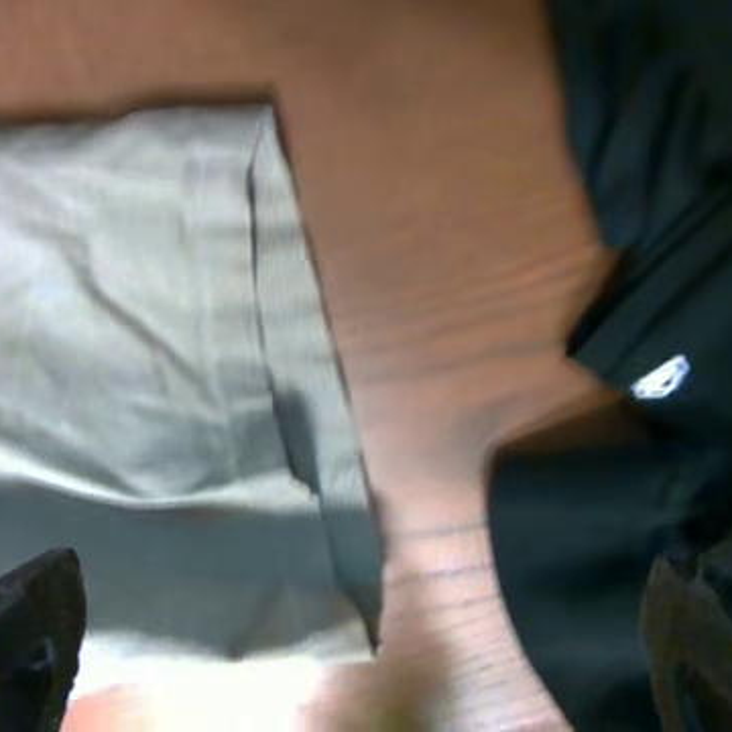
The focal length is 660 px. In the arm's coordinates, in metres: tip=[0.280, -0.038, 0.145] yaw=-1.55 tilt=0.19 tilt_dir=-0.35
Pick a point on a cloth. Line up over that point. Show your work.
Cloth: at (29, 367)
Going straight down, the gripper lands at: (337, 351)
Error right in the image ~ -0.114 m
Error up in the image ~ -0.005 m
Image right, in the arm's axes = (cos(yaw), sin(yaw)) = (cos(-1.55), sin(-1.55)) = (0.021, -1.000)
Image up, in the arm's axes = (-sin(yaw), cos(yaw)) = (1.000, 0.021)
Move = error right * image right + error up * image up = -0.114 * (0.021, -1.000) + (-0.005) * (1.000, 0.021) = (-0.007, 0.114) m
Target = tip + move = (0.280, -0.038) + (-0.007, 0.114) = (0.273, 0.076) m
Distance to move = sqrt((-0.007)**2 + 0.114**2) = 0.114 m
Already lined up (within 0.02 m)? 0.114 >= 0.02, so no
